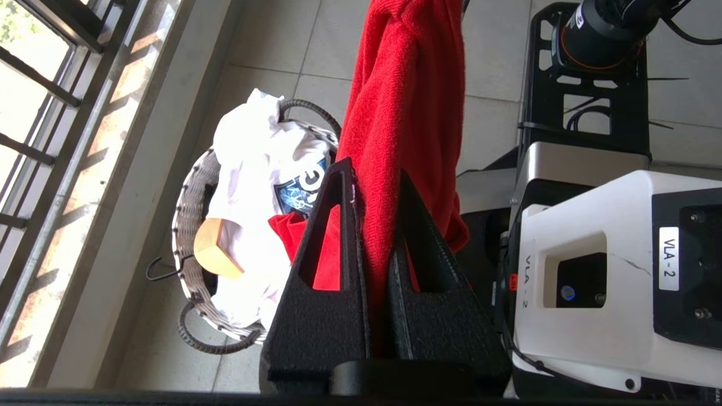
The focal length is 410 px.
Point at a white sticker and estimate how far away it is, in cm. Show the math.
Location: (669, 259)
Edges: (668, 226), (668, 290)
Size in pixels = 290 − 226 = 64 px
Actual size ≈ 4.1 cm
Depth = focal length × actual size ÷ size in pixels = 410 × 4.1 ÷ 64 = 26.3 cm
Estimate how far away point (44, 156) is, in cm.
76.3
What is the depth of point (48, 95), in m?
0.795
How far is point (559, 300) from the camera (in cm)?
46.6
